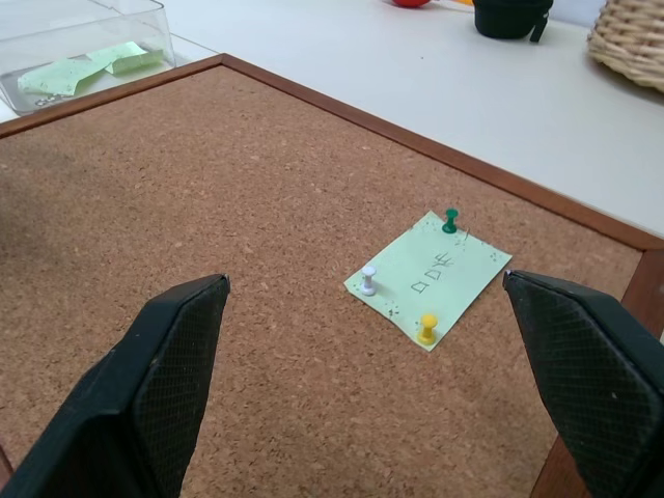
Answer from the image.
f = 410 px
The pinned green note is how far from the camera (centimetres)? A rough figure will do. Number only.
19
Does the pinned green note fit in 12 centimeters of space side to side? Return a boolean.
true
